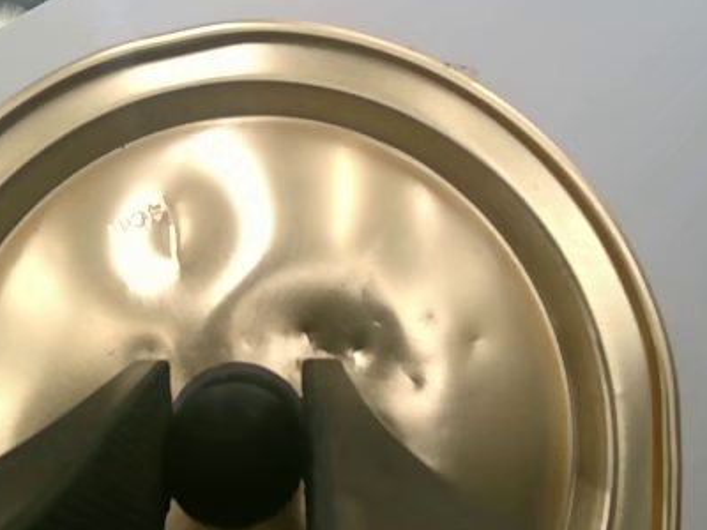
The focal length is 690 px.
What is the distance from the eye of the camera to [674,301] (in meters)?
0.437

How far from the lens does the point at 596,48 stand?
421 millimetres

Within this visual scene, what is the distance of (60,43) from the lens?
1.201ft

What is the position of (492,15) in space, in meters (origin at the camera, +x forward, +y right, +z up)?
(0.411, 0.083, 0.151)

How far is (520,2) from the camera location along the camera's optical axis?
0.413 meters

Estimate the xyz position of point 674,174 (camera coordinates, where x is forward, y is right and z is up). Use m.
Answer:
(0.430, 0.196, 0.057)

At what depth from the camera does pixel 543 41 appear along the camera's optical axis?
41.6cm

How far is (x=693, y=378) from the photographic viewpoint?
44.7 cm

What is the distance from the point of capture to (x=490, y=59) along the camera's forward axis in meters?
0.412

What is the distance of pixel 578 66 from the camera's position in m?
0.418

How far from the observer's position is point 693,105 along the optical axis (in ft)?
1.409

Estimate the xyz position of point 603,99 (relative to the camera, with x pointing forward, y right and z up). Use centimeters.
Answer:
(42.0, 15.1, 10.1)
